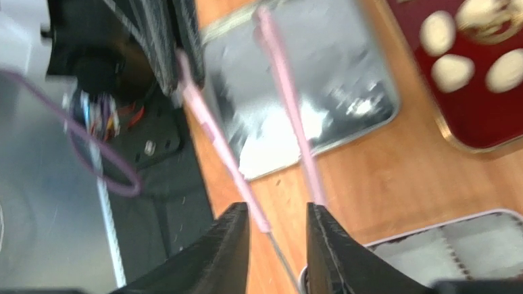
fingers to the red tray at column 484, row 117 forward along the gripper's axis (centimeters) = 19.5
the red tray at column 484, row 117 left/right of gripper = right
